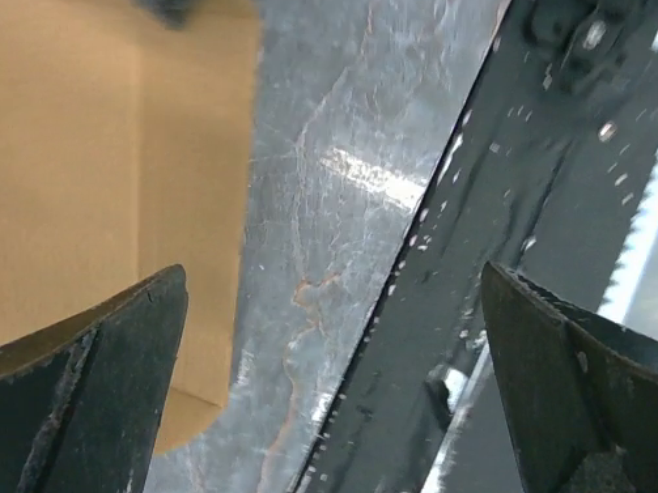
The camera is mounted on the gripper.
Operator: Give the horizontal offset in the image from the fingertips to the cardboard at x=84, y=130. Reply in plain English.
Robot: Looks like 11.0 cm to the left.
Operator: Along the tool's pointing axis, how far past the tip is the cardboard? Reply in plain English.
Robot: About 9.1 cm along the axis.
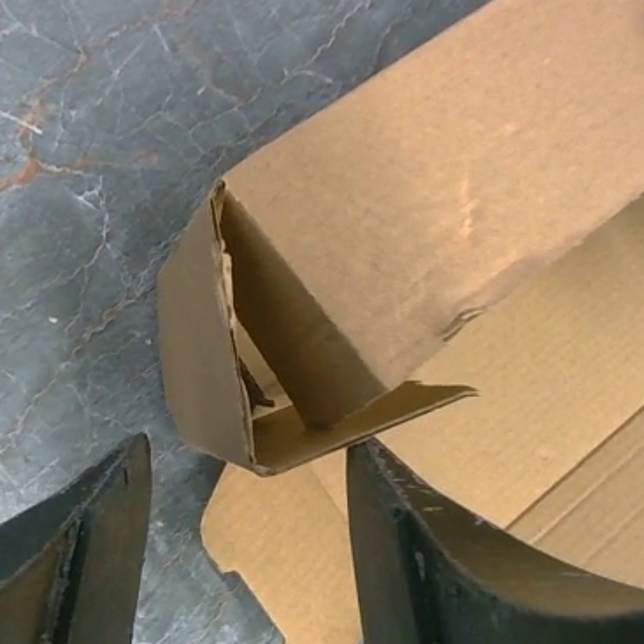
Operator: Give the horizontal offset in the image from the fingertips to the cardboard box at x=629, y=423. Reply in plain English.
Robot: Looks like 14.0 cm to the right.
Operator: Along the tool's pointing axis, how far past the tip is the cardboard box at x=629, y=423? Reply in plain English.
Robot: About 6.4 cm along the axis.
